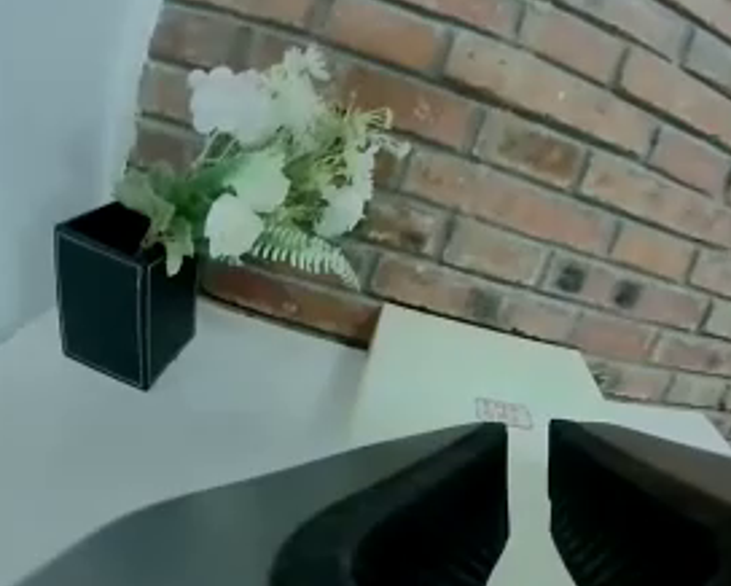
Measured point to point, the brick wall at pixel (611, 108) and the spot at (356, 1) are 28.7 centimetres apart.
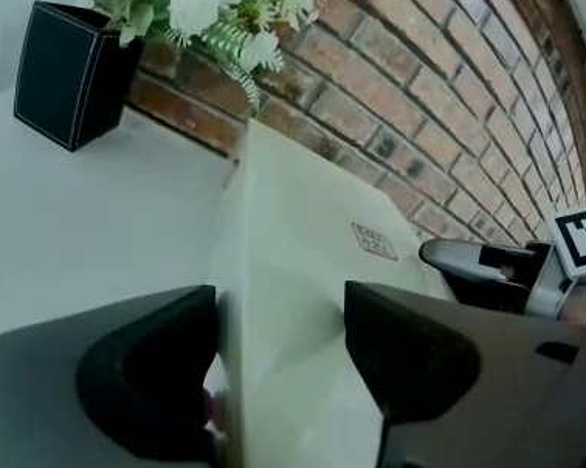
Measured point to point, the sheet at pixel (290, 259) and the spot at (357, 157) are 31.1 centimetres apart.
